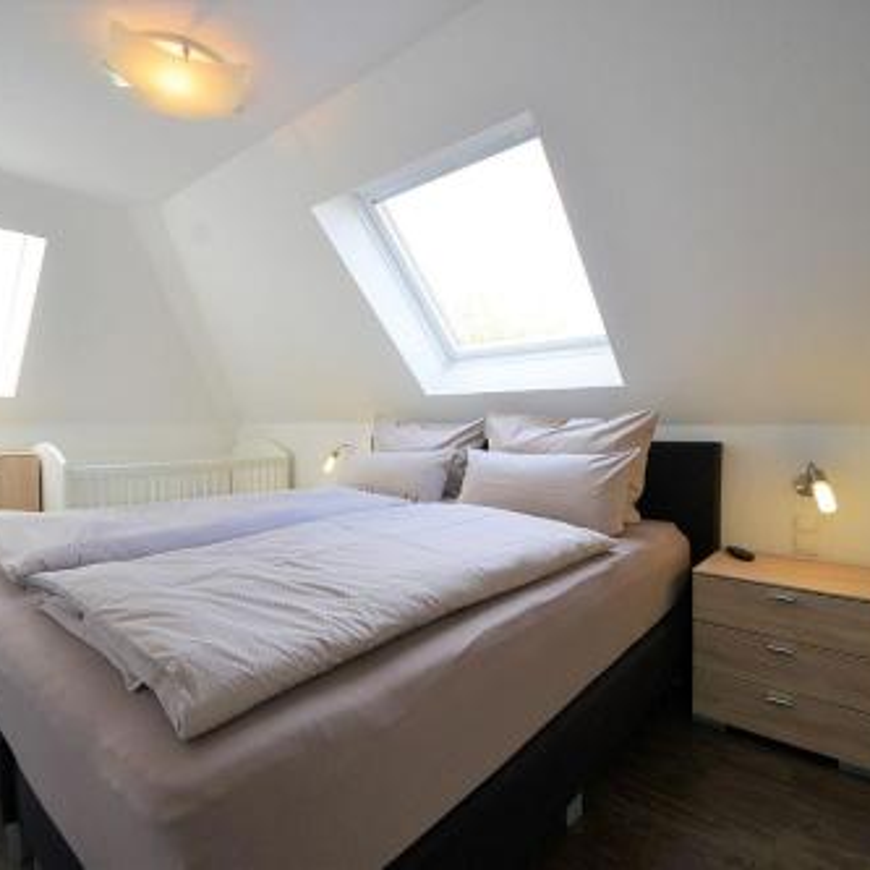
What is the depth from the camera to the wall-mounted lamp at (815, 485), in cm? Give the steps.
Edges: (797, 474), (838, 508)
Actual span across the line of sight ≈ 18.4 cm
Apparent span = sqrt((838 - 797)^2 + (508 - 474)^2) = 53 px
Focal length ≈ 560 px
Depth = focal length * actual span / apparent span = 560 * 18.4 / 53 = 194.4 cm
